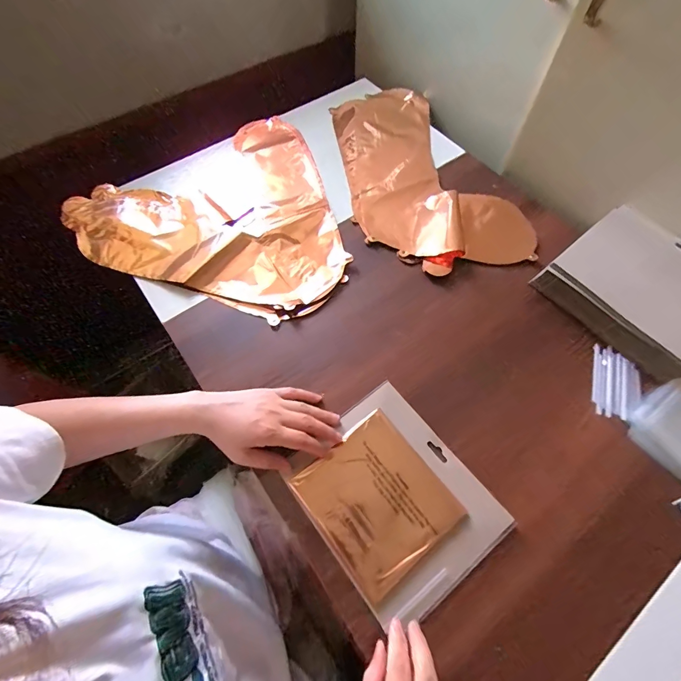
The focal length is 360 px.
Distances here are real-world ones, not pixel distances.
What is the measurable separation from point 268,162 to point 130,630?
64.9 centimetres

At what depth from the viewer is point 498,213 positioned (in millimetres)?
567

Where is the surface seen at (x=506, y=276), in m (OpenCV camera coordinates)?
(0.235, -0.091, 0.512)

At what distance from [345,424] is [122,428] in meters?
0.23

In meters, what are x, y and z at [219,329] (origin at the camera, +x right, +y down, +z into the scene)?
(-0.159, -0.014, 0.476)

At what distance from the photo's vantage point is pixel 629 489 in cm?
39.1

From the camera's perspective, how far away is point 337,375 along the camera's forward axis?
0.45 m

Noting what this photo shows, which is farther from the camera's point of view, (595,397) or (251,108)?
(251,108)

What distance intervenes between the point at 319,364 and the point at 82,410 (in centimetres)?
25.5

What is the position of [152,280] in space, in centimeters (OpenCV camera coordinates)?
(-26.2, -8.4, 50.5)

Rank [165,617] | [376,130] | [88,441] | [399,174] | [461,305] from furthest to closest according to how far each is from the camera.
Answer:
[376,130], [399,174], [461,305], [88,441], [165,617]

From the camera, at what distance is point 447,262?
514 millimetres

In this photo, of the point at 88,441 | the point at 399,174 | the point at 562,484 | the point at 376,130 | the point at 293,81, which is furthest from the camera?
the point at 293,81

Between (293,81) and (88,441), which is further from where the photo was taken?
(293,81)

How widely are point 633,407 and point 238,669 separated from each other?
48.9cm

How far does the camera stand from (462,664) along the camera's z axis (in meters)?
0.33

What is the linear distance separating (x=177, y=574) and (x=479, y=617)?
277 millimetres

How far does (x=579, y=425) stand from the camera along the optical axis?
16.56 inches

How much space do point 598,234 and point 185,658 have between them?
0.64 m

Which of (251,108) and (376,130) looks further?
(251,108)

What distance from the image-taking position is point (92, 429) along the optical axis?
1.144ft

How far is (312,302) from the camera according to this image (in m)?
0.49

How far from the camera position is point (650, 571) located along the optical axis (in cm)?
35.4
